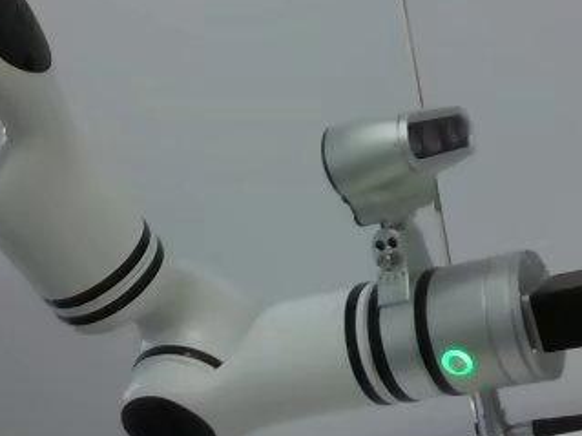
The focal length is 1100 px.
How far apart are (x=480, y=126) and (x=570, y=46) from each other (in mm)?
87

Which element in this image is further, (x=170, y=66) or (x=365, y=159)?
(x=170, y=66)

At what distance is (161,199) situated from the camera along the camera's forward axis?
813 millimetres

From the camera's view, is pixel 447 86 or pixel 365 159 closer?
pixel 365 159

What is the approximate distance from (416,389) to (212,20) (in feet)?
1.21

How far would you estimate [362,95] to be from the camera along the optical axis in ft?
2.63

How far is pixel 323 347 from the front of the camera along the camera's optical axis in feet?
1.79

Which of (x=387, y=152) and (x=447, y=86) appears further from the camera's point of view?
(x=447, y=86)

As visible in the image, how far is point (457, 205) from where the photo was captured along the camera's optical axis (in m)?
0.81

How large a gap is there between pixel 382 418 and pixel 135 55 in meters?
0.32

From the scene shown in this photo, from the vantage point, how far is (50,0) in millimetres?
798

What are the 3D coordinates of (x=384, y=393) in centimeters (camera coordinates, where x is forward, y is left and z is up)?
(53.9, -4.5, -8.5)

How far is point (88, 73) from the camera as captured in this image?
80.4cm

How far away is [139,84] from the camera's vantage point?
2.638 feet

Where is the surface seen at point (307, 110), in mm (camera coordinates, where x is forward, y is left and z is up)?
(804, -12, 79)

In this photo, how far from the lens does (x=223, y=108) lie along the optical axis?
80.5cm

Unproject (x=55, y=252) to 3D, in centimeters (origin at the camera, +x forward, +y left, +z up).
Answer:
(52.9, 11.1, -1.6)

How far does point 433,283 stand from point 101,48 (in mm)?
374

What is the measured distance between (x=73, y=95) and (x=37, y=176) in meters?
0.30

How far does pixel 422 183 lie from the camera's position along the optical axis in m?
0.52

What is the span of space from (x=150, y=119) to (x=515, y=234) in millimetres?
281
